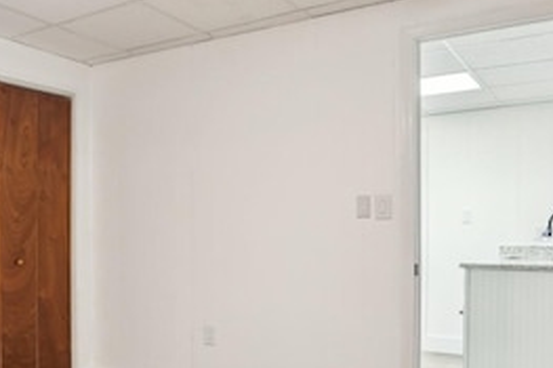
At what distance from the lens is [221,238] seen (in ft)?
12.6

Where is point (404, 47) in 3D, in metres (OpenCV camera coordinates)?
(0.62, -0.68, 3.41)

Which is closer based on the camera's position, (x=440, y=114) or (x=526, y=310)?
(x=526, y=310)

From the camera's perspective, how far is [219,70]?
392cm

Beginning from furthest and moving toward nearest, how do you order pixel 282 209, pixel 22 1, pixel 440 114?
1. pixel 440 114
2. pixel 282 209
3. pixel 22 1

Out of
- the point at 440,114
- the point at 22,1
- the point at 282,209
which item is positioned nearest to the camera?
the point at 22,1

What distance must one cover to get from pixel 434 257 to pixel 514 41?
263 centimetres

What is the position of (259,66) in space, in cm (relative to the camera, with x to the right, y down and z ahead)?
(-13, -69, 380)

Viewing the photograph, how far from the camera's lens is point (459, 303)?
6.15 m

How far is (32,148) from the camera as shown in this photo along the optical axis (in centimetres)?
388

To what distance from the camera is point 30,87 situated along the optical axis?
3885 millimetres

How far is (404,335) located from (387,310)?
15cm

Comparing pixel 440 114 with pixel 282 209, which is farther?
pixel 440 114

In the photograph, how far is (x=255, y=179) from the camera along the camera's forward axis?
12.3 feet

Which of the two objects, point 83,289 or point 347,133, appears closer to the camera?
point 347,133

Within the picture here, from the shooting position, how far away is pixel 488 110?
633cm

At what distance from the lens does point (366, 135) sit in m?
3.47

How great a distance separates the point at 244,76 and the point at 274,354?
5.53 feet

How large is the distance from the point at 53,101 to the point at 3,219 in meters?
0.95

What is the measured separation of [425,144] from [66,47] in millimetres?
3871

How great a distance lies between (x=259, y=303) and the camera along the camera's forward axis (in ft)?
12.1

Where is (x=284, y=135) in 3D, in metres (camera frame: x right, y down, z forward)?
(0.02, -0.27, 3.69)

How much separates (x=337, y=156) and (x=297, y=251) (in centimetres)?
58
